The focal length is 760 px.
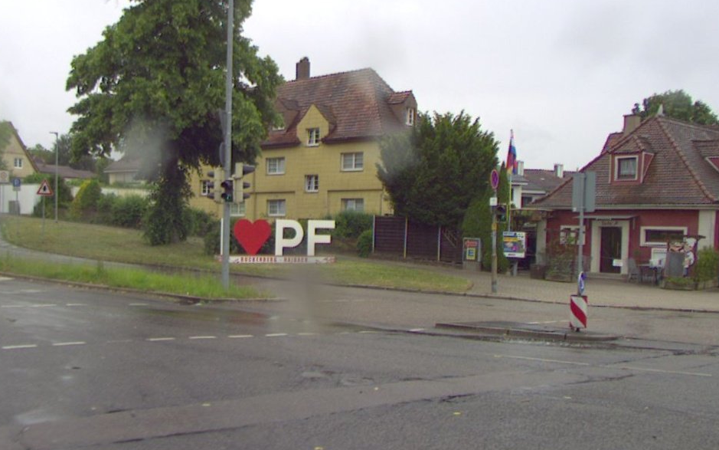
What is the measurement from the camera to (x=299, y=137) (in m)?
48.0

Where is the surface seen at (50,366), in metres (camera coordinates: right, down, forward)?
(-3.51, 1.56, 8.17)

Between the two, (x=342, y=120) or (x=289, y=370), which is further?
(x=342, y=120)

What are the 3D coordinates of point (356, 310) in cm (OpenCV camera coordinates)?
(-11, 188, 1772)

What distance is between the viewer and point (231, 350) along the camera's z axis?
1024 centimetres

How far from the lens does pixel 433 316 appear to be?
56.5ft

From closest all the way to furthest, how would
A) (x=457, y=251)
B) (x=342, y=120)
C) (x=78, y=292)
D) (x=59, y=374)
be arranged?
(x=59, y=374), (x=78, y=292), (x=457, y=251), (x=342, y=120)

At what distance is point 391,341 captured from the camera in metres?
12.8

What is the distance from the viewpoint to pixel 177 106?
3243cm

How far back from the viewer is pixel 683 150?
37.2 m

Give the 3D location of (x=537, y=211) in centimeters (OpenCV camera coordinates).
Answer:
(769, -56, 3647)

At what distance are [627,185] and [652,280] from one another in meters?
5.61

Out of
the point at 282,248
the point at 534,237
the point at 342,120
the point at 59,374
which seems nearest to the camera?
the point at 59,374

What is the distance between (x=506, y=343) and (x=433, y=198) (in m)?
22.4

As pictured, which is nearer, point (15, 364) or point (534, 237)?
point (15, 364)

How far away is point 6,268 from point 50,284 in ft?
10.0

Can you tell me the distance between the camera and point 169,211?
34638mm

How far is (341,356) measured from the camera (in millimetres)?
10599

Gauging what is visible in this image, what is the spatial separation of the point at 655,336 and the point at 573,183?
24.2 meters

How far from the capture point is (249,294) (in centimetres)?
1882

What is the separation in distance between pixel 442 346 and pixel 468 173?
2303 centimetres

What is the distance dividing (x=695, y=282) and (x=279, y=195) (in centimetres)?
2535

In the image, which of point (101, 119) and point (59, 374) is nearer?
point (59, 374)
